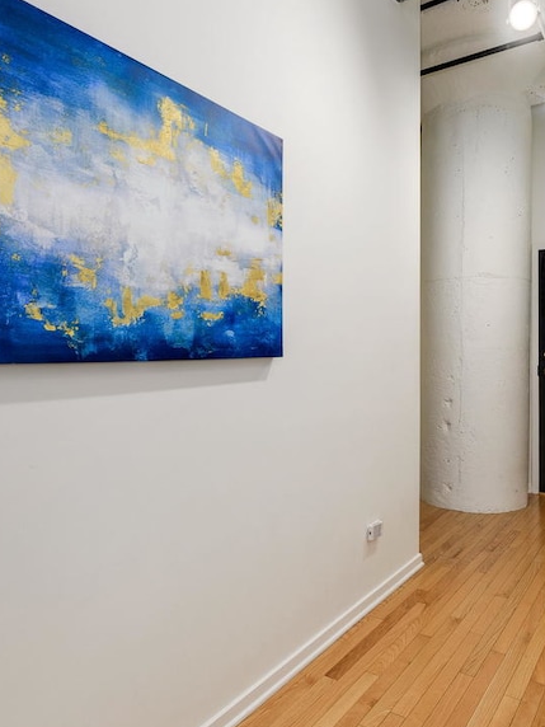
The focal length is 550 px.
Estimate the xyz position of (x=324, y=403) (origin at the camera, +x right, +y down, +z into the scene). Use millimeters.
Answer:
(235, 171, 2416)

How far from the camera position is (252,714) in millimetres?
2045

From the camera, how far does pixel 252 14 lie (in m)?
1.95

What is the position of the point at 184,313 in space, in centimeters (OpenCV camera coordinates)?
(-26, -16, 170)

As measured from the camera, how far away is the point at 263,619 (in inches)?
83.2

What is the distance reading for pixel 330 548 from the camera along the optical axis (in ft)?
8.13

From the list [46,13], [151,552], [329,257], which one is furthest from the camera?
[329,257]

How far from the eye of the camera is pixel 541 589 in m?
2.95

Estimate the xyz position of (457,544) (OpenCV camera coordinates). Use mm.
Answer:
(1232, 1187, 3611)

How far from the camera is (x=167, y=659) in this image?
1.74 metres

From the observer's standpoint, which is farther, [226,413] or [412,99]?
[412,99]

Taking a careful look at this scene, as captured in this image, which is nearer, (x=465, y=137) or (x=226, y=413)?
(x=226, y=413)

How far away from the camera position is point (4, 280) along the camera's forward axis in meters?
1.27

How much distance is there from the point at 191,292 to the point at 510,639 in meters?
2.11

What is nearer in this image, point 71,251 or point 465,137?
point 71,251

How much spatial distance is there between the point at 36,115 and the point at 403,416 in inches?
93.4

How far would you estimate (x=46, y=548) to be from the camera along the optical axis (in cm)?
141

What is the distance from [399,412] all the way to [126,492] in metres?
1.83

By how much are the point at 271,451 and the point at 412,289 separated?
1497 mm

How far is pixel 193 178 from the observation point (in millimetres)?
1710

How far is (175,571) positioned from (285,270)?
1.14m

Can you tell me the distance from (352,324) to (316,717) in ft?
5.15

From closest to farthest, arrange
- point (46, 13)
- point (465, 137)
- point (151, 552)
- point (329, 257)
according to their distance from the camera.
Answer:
point (46, 13), point (151, 552), point (329, 257), point (465, 137)
